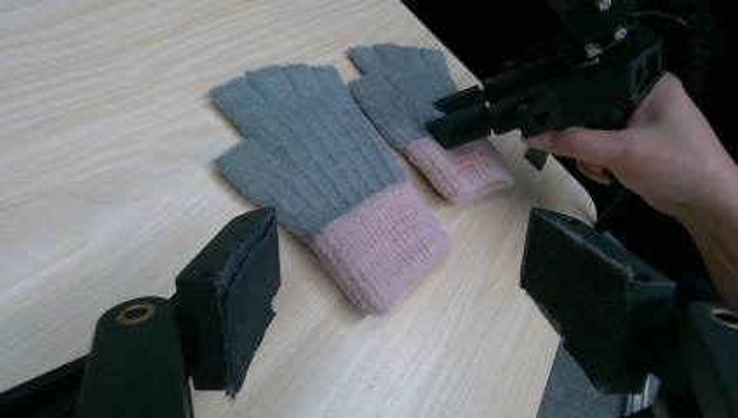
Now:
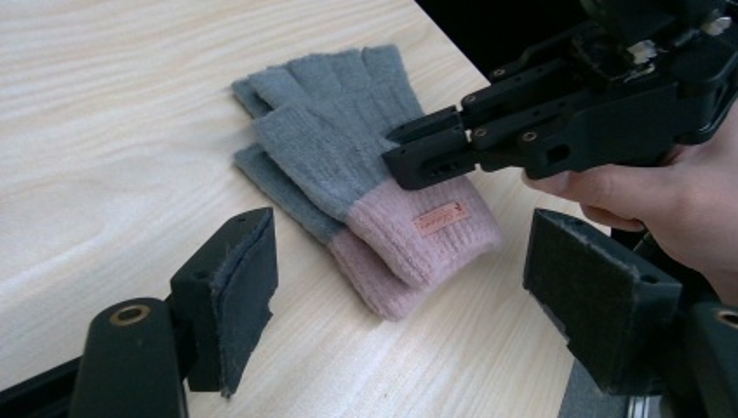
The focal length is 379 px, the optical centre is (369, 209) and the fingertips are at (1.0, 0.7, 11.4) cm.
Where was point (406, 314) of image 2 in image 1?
[388, 308]
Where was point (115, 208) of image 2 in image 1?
[99, 220]
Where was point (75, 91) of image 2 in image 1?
[54, 107]
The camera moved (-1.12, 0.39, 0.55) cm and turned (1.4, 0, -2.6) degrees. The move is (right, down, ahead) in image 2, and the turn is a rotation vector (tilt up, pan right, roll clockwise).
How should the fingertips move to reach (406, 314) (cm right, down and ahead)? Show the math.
Match in image 1: (388, 308)
Lens distortion: small
Without the rotation = (388, 308) rotated by (-1.4, 0, 2.6) degrees = (383, 319)
Shift in x = 383 - 406 = -23 px
Pixels from centre = 383 - 369 = 14 px
Depth = (focal length * move right - pixels from centre * move ahead) / shift = (379 * (-1.12) - 14 * 0.55) / (-23) = (-424.48 - 7.7) / (-23) = -432.18 / (-23) = 18.8 cm
Right of the camera = (x - centre x) * depth / focal length = (406 - 369) * 18.8 / 379 = 1.8 cm
Down from the camera = (y - centre y) * depth / focal length = (314 - 209) * 18.8 / 379 = 5.2 cm
From the fingertips = (right, down, depth) - fingertips = (1.8, 5.2, 18.8) - (1.0, 0.7, 11.4) = (0.8, 4.5, 7.4) cm
Between the fingers? no
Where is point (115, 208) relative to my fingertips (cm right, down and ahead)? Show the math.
Match in image 1: (99, 220)
Lens distortion: small
Without the rotation = (99, 220) rotated by (-1.4, 0, 2.6) degrees = (98, 217)
Shift in x = 98 - 115 = -17 px
Pixels from centre = 98 - 369 = -271 px
Depth = (focal length * move right - pixels from centre * move ahead) / shift = (379 * (-1.12) - (-271) * 0.55) / (-17) = (-424.48 - (-149.05)) / (-17) = -275.43 / (-17) = 16.2 cm
Right of the camera = (x - centre x) * depth / focal length = (115 - 369) * 16.2 / 379 = -10.9 cm
Down from the camera = (y - centre y) * depth / focal length = (208 - 209) * 16.2 / 379 = 0.0 cm
From the fingertips = (right, down, depth) - fingertips = (-10.9, 0.0, 16.2) - (1.0, 0.7, 11.4) = (-11.9, -0.7, 4.8) cm
Between the fingers? no
